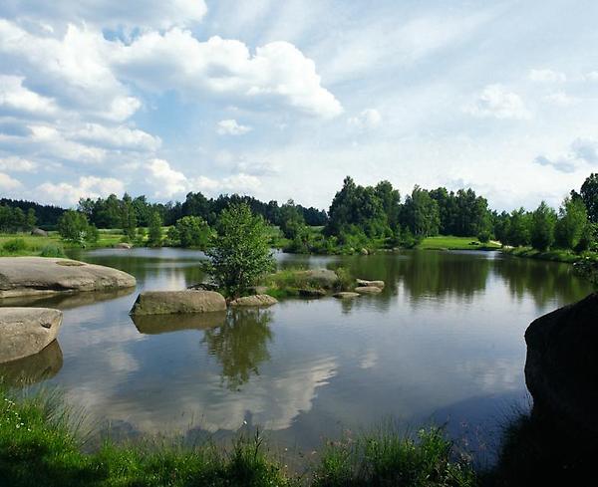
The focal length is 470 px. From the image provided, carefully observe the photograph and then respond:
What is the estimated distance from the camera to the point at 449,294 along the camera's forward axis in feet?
103

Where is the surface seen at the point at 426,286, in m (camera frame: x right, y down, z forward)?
(9.69, 3.27, 35.53)

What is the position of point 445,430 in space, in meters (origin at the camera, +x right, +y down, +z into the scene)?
(3.16, 4.05, 10.07)

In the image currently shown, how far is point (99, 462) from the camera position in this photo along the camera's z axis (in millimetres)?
7332

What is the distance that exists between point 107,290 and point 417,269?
1284 inches

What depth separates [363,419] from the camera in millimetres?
10664

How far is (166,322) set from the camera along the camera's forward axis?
2053 cm

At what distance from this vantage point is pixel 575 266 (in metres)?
11.6

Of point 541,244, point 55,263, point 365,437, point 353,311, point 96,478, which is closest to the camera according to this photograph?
point 96,478

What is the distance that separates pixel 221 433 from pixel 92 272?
23.1 m

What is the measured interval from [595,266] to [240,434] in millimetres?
8869

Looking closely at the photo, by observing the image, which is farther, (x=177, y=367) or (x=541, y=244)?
(x=541, y=244)

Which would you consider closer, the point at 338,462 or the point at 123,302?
the point at 338,462

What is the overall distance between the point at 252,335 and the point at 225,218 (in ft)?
33.8

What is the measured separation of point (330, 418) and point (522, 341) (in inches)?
450

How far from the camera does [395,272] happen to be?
46750mm

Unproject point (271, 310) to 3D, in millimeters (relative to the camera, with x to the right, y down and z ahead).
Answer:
(-1426, 3474, 24234)

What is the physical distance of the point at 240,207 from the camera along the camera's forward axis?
2827cm

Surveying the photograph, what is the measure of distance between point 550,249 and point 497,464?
79010 millimetres

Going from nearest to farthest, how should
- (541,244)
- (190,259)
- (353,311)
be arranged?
(353,311) → (190,259) → (541,244)

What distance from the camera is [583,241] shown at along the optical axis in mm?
63375

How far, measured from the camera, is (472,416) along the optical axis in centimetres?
1096
